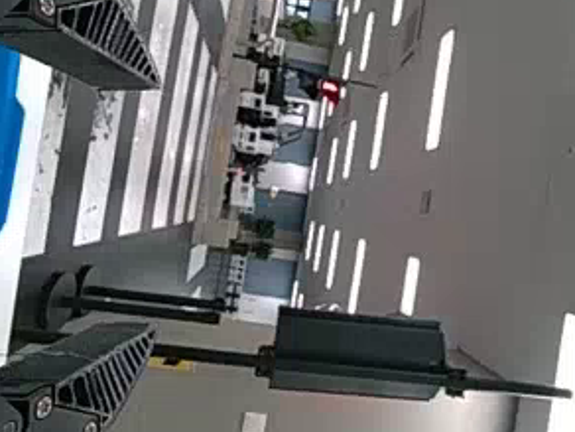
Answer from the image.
<question>Let me know the depth of pixel (355, 212). Roughly is fine.</question>
<answer>7.0 m</answer>
<question>Farther one, pixel (339, 123) or pixel (365, 403)?</question>
<answer>Pixel (339, 123)</answer>
<question>Between pixel (109, 233) and pixel (566, 219), which is nearer the lens?</question>
<answer>Pixel (566, 219)</answer>
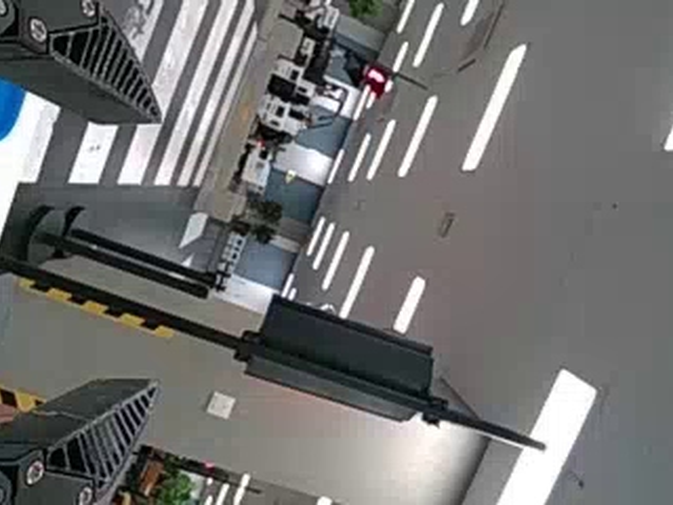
<question>Let me know the depth of pixel (263, 285). Roughly is fine.</question>
<answer>10.0 m</answer>
<question>Farther one, pixel (417, 405) or pixel (341, 175)?</question>
<answer>Pixel (341, 175)</answer>
<question>Between pixel (503, 438) and pixel (38, 316), which is nearer the lens?</question>
<answer>Pixel (503, 438)</answer>
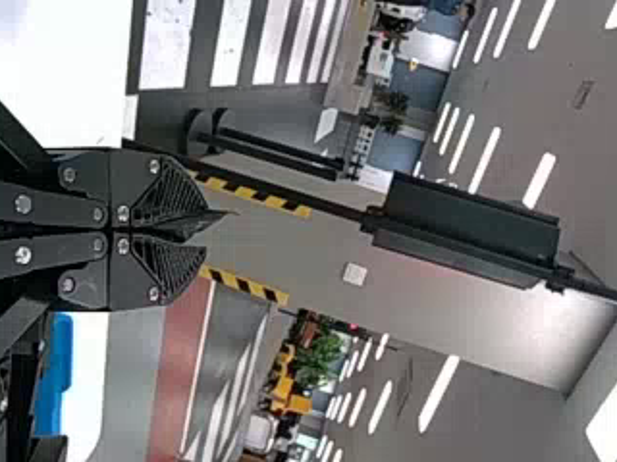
<question>Let me know the depth of pixel (430, 251). Roughly is fine.</question>
<answer>1.6 m</answer>
<question>Farther one, pixel (467, 181) or pixel (525, 305)?</question>
<answer>Pixel (467, 181)</answer>
<question>Between pixel (359, 99) and pixel (193, 370), which is nearer the lens?</question>
<answer>Pixel (193, 370)</answer>
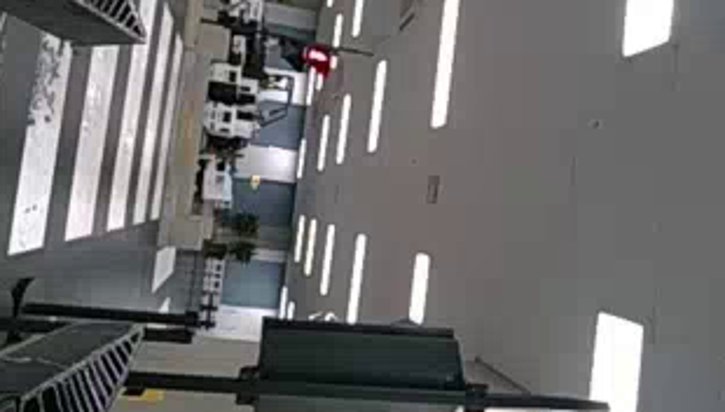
<question>Let me know the depth of pixel (578, 214). Roughly is fine.</question>
<answer>2.6 m</answer>
<question>Farther one, pixel (641, 324) or pixel (347, 195)?</question>
<answer>Pixel (347, 195)</answer>
<question>Between pixel (167, 90) and pixel (588, 345), which is nearer the lens?</question>
<answer>Pixel (588, 345)</answer>
